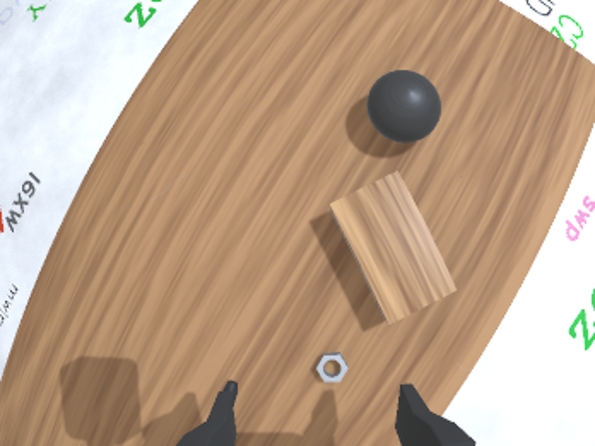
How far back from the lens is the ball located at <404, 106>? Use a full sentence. The ball located at <404, 106> lies at roughly 0.209m from the camera.
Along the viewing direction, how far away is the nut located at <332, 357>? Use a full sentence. From the lens, the nut located at <332, 357> is about 0.228m away.
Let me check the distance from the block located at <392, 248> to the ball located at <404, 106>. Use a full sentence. As the crow flies, the block located at <392, 248> to the ball located at <404, 106> is 0.075m.
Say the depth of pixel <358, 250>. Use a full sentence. The estimated depth of pixel <358, 250> from the camera is 0.216m.
